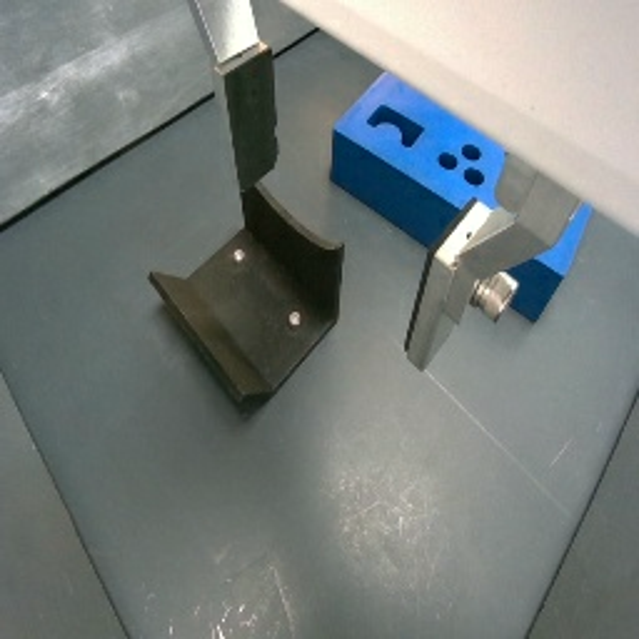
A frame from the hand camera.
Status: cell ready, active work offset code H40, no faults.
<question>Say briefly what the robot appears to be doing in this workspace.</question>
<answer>Positioning its gripper near a black cradle</answer>
<question>Which object has the greater depth, the spot near (250,305) or pixel (198,138)?</question>
<answer>It would be pixel (198,138).</answer>
<question>In three-dimensional space, how far apart are pixel (203,360) and pixel (600,473), in centimeters?</question>
<answer>Close to 31.5 cm.</answer>
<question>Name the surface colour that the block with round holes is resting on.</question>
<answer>On a grey surface</answer>
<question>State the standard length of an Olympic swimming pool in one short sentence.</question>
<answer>An Olympic swimming pool is 50 metres long.</answer>
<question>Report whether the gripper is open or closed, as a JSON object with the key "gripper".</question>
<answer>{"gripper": "open"}</answer>
<question>depth from camera for pixel (203,360)
Report lengths in centimeters.</question>
<answer>Around 32.7 cm.</answer>
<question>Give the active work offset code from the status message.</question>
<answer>H40</answer>
<question>distance between pixel (285,572) and the spot near (250,305), in centimeters?</question>
<answer>Close to 16.4 cm.</answer>
